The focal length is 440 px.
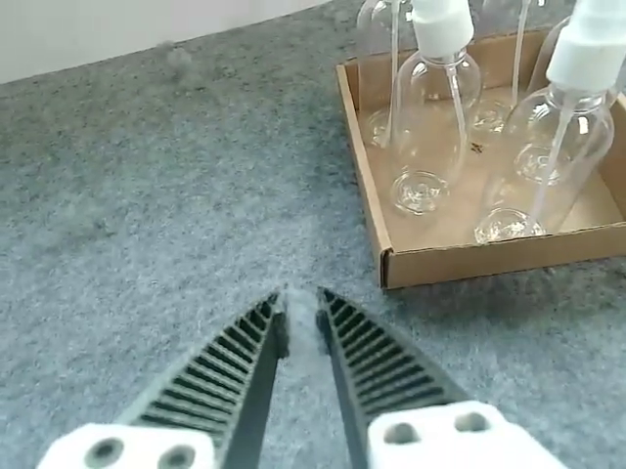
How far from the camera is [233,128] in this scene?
1.082 ft

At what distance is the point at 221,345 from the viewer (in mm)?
106

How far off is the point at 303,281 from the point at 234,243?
52 mm

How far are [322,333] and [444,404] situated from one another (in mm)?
45

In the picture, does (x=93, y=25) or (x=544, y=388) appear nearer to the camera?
(x=544, y=388)

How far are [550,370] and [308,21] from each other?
0.335 meters

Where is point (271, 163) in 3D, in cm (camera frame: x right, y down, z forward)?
(-2.8, -4.8, 30.5)

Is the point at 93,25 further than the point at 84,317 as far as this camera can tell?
Yes

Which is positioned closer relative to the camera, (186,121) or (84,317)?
(84,317)

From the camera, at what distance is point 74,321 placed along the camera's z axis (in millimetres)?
253

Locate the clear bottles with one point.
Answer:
(430, 108)

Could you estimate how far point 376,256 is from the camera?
0.781 ft

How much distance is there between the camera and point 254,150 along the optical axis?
31.4cm

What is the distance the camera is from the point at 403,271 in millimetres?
226

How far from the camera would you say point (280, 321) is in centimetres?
12.1

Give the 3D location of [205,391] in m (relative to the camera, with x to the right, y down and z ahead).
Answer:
(-0.022, 0.032, 0.091)

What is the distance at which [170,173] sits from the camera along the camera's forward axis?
0.310m

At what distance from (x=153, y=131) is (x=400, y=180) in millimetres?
191
